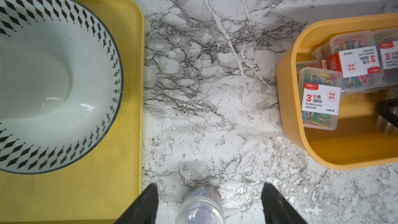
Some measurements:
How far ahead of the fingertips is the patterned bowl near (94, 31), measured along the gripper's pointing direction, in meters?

0.156 m

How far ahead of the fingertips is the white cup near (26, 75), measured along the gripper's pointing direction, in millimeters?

89 mm

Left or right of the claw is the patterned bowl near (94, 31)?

Left

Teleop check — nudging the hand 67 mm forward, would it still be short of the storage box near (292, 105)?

Yes

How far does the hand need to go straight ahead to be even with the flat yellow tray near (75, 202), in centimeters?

7.3 cm

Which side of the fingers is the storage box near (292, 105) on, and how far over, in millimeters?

Right 101 mm

